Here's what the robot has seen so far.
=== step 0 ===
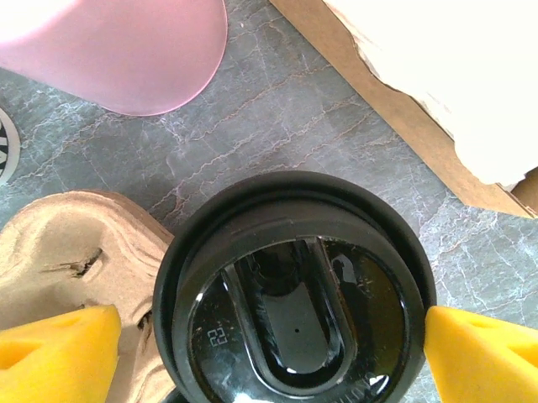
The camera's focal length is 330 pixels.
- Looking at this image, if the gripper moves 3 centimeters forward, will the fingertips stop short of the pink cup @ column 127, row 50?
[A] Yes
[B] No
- [A] Yes
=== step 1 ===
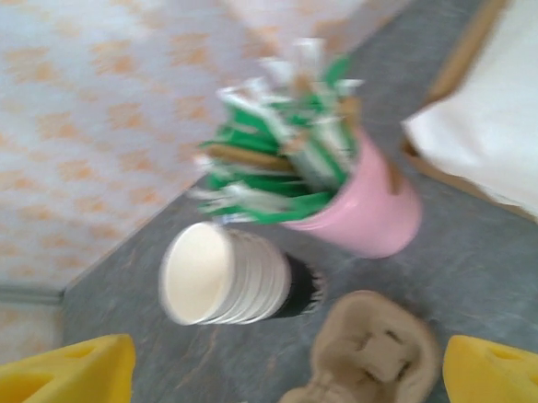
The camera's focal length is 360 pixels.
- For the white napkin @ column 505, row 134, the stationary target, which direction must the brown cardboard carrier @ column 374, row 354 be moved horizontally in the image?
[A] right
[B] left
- [A] right
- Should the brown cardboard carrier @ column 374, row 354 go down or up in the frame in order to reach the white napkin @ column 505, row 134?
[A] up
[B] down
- [A] up
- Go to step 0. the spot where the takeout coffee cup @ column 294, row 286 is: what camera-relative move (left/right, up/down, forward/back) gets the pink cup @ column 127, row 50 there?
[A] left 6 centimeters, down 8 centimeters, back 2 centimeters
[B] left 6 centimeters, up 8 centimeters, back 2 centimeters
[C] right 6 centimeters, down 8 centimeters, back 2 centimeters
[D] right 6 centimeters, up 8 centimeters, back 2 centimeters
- [C] right 6 centimeters, down 8 centimeters, back 2 centimeters
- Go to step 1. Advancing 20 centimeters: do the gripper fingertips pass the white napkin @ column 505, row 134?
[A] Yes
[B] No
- [B] No
